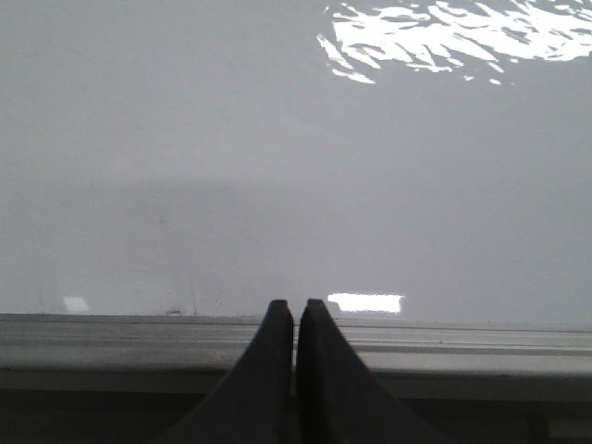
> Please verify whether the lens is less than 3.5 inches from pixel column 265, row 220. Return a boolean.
False
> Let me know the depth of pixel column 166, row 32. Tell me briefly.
Approximately 7.8 inches.
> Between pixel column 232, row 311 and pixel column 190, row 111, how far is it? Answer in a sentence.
I get 3.4 inches.
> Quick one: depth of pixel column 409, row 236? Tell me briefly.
Estimated at 7.3 inches.
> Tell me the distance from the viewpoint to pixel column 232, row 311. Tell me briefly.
Around 7.4 inches.
